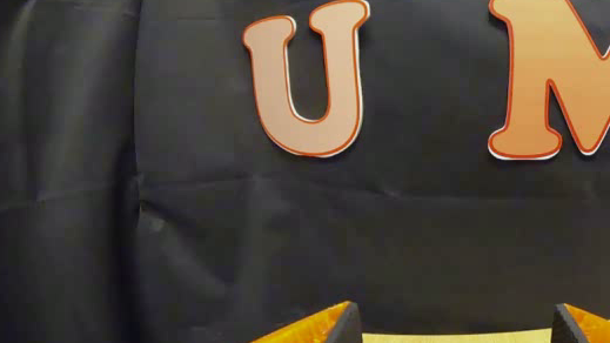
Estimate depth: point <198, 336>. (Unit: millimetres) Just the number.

817

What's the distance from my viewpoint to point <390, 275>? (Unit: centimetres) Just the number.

67.4

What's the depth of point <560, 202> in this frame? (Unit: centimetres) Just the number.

50.1

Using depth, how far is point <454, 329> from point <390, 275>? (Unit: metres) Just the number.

0.181

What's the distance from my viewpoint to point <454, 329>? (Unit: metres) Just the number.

0.640

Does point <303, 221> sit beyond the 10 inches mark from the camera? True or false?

True

